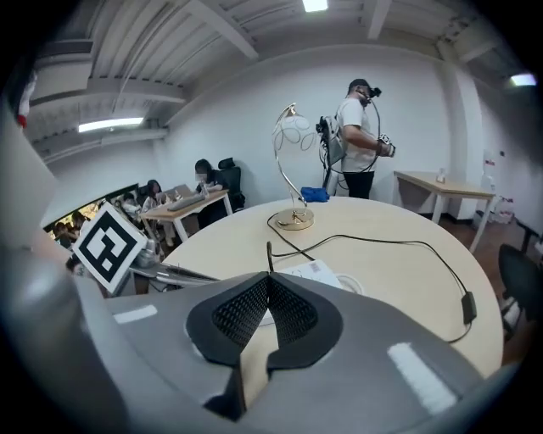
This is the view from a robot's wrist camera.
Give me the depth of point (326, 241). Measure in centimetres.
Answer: Close to 34.4 cm.
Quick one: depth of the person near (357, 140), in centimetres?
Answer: Approximately 65.9 cm.
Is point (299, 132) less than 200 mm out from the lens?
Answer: no
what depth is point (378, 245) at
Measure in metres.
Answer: I'd estimate 0.278 m.
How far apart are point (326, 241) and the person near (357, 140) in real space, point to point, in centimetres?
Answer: It's about 74.3 cm.
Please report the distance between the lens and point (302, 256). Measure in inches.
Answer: Approximately 12.1 in.
